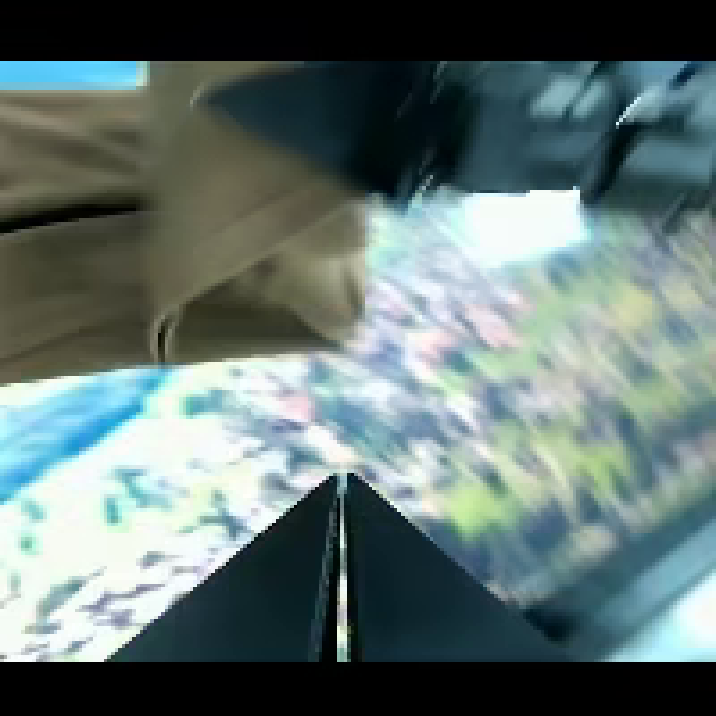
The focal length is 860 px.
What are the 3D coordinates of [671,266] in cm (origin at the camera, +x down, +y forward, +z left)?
(-8.4, 80.2, -28.9)

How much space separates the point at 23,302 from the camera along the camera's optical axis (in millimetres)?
486

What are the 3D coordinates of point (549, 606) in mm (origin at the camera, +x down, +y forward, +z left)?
(185, 637, -142)

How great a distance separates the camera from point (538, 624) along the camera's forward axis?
0.630 meters

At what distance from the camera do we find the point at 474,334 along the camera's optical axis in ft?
2.162

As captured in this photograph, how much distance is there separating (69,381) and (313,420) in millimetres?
159

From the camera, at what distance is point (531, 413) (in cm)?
67.3

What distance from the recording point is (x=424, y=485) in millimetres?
605

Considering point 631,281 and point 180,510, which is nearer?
point 180,510

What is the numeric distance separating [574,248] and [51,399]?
0.453 metres

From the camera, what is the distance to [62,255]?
19.77 inches

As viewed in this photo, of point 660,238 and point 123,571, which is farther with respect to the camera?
point 660,238

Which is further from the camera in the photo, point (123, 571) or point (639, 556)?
point (639, 556)

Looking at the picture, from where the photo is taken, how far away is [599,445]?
0.702 meters

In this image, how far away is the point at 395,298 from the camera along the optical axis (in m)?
0.627

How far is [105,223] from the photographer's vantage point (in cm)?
51.9

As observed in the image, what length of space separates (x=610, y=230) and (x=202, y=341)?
16.20 inches

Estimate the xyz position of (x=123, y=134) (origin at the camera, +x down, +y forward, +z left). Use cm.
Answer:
(-14.0, 53.7, 14.7)

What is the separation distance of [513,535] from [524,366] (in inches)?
5.22

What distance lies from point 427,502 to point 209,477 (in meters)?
0.163

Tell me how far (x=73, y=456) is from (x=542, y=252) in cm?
41.6
